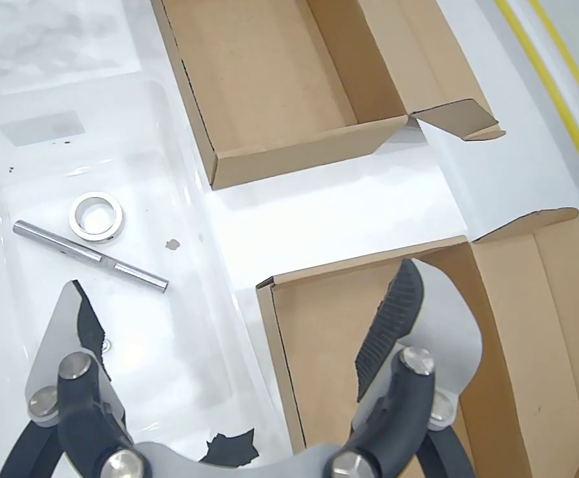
[request] Which of the spot at 434,66 and the spot at 198,134 is at the front, depth-wise?
a) the spot at 198,134
b) the spot at 434,66
[reply] a
[request] Camera-to-thin steel rod located at 89,257 range?
a) 3.4 inches
b) 6.0 inches
c) 10.5 inches
[reply] c
[request] please estimate depth for the spot at 548,106
a) 96.0 inches
b) 62.6 inches
[reply] b
[request] Say the depth of the spot at 181,299.
a) 11.7 inches
b) 19.0 inches
[reply] a
[request] Depth reading at the spot at 501,468?
a) 6.0 inches
b) 12.9 inches
c) 2.8 inches
[reply] b
[request] how far the spot at 198,134 from the thin steel rod located at 89,257
a) 6.2 inches
b) 2.7 inches
c) 4.1 inches
d) 9.6 inches
[reply] a
[request] Okay, the spot at 210,13 versus the spot at 187,102: which one's closer to the camera?
a) the spot at 210,13
b) the spot at 187,102
[reply] b
[request] I need the actual distance from the spot at 187,102 to the spot at 181,299, not the on-screen one.
a) 8.0 inches
b) 4.7 inches
c) 13.6 inches
[reply] a
